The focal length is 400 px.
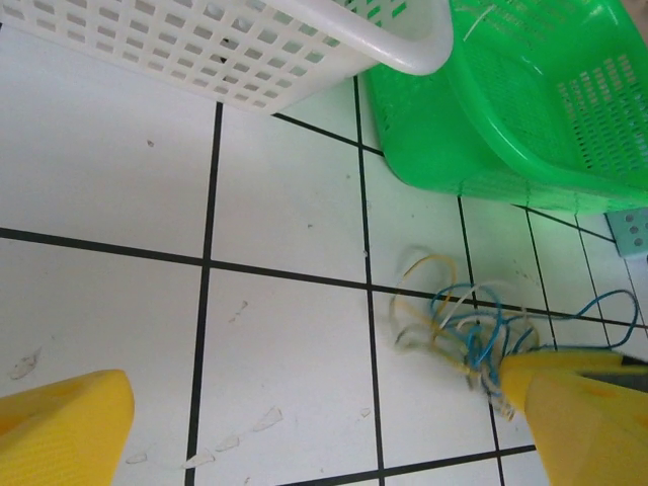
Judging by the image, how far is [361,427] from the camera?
0.210 m

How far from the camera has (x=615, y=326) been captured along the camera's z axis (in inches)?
16.05

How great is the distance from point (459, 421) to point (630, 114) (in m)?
0.395

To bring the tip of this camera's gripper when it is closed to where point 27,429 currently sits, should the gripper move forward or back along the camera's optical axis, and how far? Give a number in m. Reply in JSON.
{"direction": "back", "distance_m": 0.029}

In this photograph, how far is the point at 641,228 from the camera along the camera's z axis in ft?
1.471

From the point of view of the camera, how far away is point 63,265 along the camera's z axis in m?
0.158

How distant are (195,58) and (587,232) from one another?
17.46 inches

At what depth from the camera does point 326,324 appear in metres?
0.217

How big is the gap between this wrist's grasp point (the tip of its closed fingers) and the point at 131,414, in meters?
0.047

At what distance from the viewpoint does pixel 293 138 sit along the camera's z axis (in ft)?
0.804

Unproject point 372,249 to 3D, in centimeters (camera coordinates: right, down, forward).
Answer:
(3.1, 0.3, 25.3)

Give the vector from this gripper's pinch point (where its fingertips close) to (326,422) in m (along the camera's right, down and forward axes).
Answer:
(0.001, 0.055, 0.106)

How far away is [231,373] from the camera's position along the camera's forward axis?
0.596 feet

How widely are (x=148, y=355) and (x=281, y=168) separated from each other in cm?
12.3

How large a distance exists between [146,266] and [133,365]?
0.042 meters

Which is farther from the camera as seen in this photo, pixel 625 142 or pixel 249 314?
pixel 625 142

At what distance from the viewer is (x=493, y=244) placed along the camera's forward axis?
0.329 meters

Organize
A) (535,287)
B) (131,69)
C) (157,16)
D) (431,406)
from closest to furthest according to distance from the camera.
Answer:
1. (157,16)
2. (131,69)
3. (431,406)
4. (535,287)

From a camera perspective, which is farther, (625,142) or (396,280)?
(625,142)

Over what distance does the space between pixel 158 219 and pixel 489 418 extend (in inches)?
9.46

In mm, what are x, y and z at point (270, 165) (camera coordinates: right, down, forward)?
(-29, -46, 229)

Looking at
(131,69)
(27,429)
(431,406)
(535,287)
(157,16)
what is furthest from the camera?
(535,287)

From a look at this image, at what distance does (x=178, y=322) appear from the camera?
0.176 metres

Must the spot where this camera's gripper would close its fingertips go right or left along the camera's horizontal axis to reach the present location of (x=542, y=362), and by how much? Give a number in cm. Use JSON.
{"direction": "right", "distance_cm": 11.6}

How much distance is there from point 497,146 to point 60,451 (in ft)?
0.649

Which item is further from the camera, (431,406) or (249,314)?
(431,406)

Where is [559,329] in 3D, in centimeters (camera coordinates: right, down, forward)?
(20.7, 7.3, 34.6)
